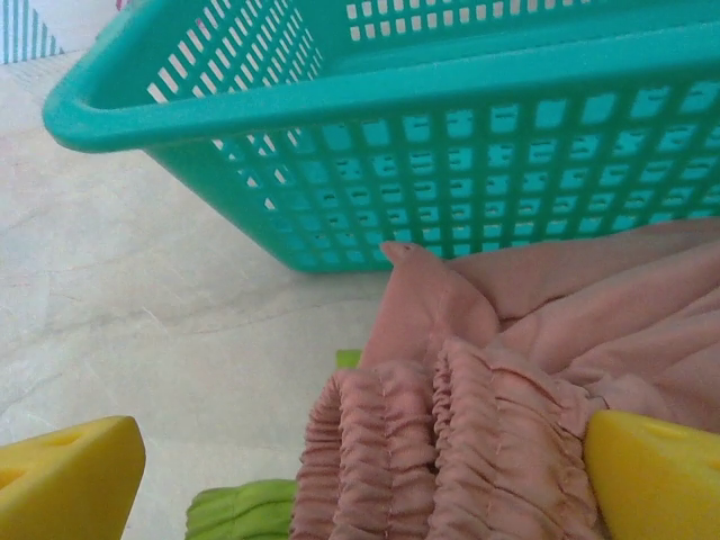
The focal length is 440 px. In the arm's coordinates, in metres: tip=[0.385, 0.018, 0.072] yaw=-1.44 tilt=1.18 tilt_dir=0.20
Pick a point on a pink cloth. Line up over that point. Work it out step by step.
Pink cloth: pixel (448, 439)
Spot straight below the gripper: (361, 438)
Gap right in the picture ≈ 0.018 m
Gap up in the picture ≈ -0.004 m
Picture right, in the arm's axes = (cos(yaw), sin(yaw)) = (cos(-1.44), sin(-1.44)) = (0.130, -0.991)
Picture up, in the arm's axes = (-sin(yaw), cos(yaw)) = (0.991, 0.130)
Move = gap right × picture right + gap up × picture up = 0.018 × (0.130, -0.991) + (-0.004) × (0.991, 0.130) = (-0.002, -0.018) m
New position = tip + move = (0.385, 0.018) + (-0.002, -0.018) = (0.383, 0.000) m
Distance to move = √((-0.002)² + (-0.018)²) = 0.018 m
Lined up before moving (within 0.02 m)? 0.018 < 0.02, so yes
